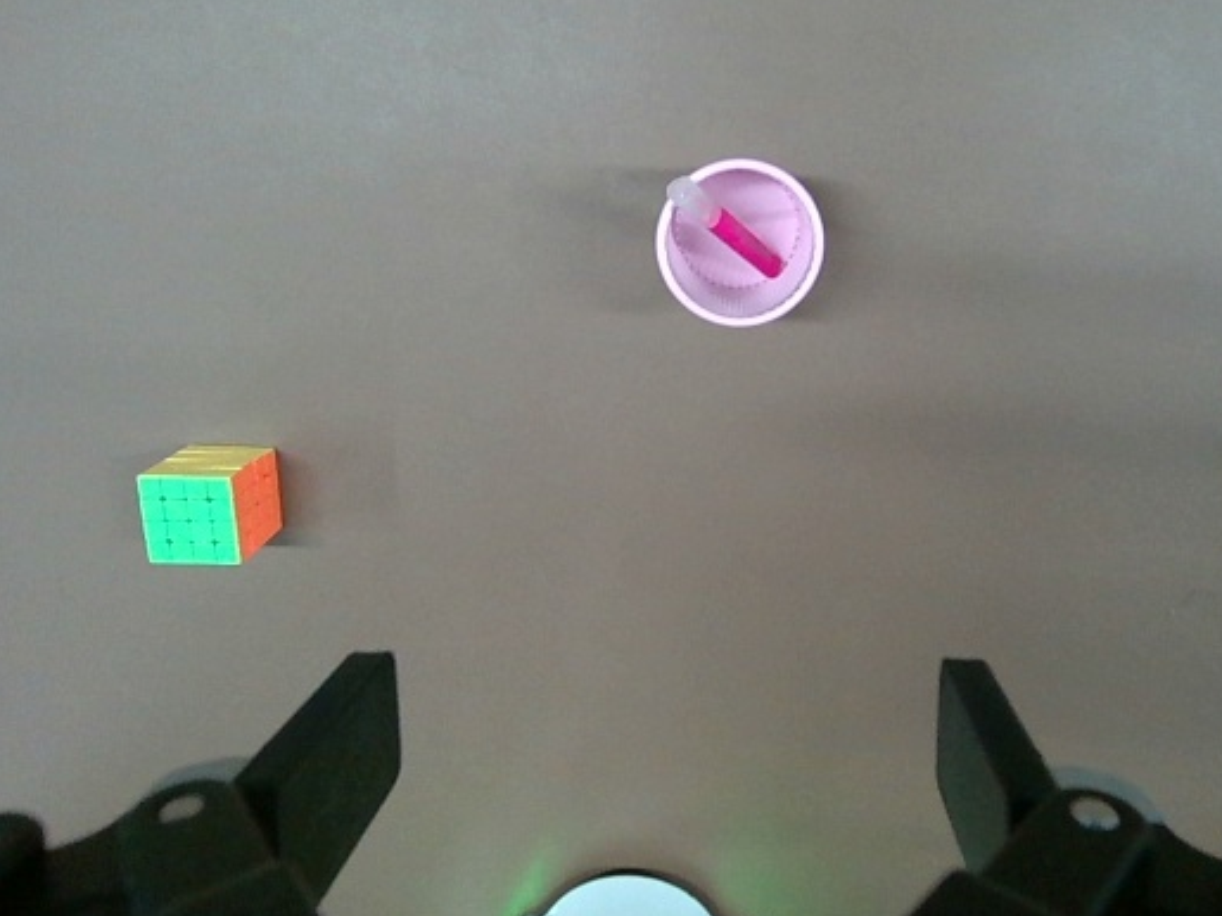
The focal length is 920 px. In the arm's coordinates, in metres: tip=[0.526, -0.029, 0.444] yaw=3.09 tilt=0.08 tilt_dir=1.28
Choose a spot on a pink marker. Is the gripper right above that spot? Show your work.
Pink marker: at (684, 191)
Spot straight below the gripper: (723, 345)
Offset right in the image: about -0.015 m
Offset up in the image: about 0.098 m
Image right, in the arm's axes = (cos(yaw), sin(yaw)) = (cos(3.09), sin(3.09)) = (-0.999, 0.052)
Image up, in the arm's axes = (-sin(yaw), cos(yaw)) = (-0.052, -0.999)
Move = offset right * image right + offset up * image up = -0.015 * (-0.999, 0.052) + 0.098 * (-0.052, -0.999) = (0.010, -0.099) m
Goal = tip + move = (0.526, -0.029) + (0.010, -0.099) = (0.536, -0.128) m
Length of the move = sqrt(0.010^2 + (-0.099)^2) = 0.100 m
Lined up (within 0.02 m)? 0.100 >= 0.02, so no
